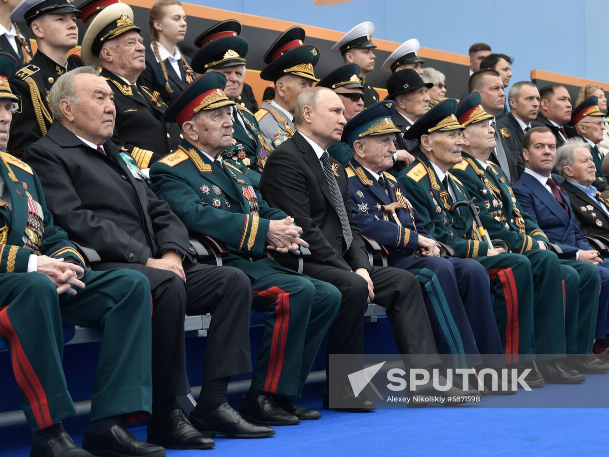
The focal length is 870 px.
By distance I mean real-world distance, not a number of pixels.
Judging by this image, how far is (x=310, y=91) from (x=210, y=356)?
5.50 feet

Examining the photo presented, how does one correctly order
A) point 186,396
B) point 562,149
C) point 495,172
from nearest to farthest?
point 186,396 → point 495,172 → point 562,149

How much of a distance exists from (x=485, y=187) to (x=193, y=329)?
237cm

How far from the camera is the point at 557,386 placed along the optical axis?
4.38m

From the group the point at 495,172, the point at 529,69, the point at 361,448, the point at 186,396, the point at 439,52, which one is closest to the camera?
the point at 361,448

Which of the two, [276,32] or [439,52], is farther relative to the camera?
[439,52]

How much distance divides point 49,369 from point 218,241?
113cm

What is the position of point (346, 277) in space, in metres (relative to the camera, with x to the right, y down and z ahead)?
(0.18, 0.21, 3.74)

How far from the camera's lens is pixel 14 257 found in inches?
108

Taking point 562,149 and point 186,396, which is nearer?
point 186,396

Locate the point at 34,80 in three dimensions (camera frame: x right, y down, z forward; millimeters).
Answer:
(-1188, -651, 3827)

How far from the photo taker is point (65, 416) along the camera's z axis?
100 inches

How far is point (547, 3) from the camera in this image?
31.3 feet

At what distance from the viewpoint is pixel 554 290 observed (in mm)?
4650

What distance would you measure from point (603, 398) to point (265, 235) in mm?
1692

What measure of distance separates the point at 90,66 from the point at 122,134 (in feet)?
1.66

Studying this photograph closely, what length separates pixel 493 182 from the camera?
513cm

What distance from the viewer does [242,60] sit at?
4.81 metres

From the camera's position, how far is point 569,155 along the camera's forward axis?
6013 millimetres

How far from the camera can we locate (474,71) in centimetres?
767

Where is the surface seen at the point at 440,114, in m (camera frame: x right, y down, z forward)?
(0.76, -0.64, 4.88)

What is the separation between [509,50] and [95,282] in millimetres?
7068

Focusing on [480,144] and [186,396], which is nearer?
[186,396]
